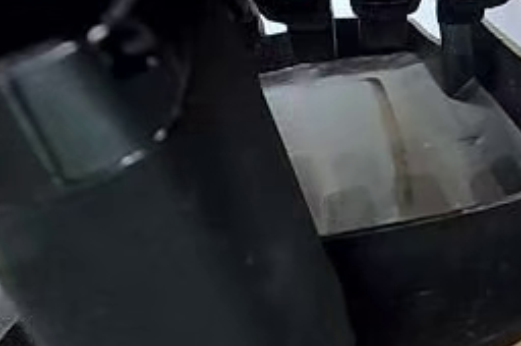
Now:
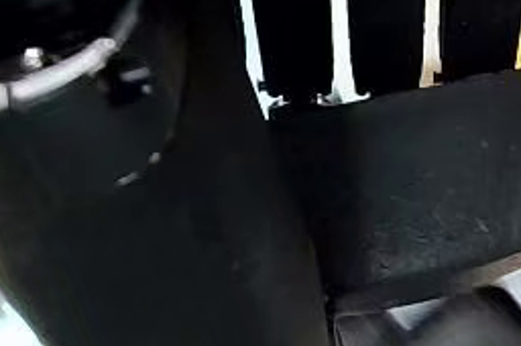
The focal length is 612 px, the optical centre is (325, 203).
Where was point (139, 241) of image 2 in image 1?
on the gripper
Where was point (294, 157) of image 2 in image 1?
moved
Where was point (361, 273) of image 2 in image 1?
moved
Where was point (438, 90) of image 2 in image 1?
moved
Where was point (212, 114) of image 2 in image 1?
on the gripper
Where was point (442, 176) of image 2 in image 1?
moved
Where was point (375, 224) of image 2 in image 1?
moved
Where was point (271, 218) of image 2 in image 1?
on the gripper
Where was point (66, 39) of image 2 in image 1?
on the gripper
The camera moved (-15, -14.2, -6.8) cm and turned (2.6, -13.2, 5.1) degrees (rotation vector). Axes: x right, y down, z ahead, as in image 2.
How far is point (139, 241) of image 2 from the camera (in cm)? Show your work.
In image 1: it moves with the camera, so can't triangulate
Depth ≈ 6.3 cm
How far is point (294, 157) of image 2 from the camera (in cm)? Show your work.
In image 1: it moved, so can't triangulate
Depth ≈ 8.0 cm
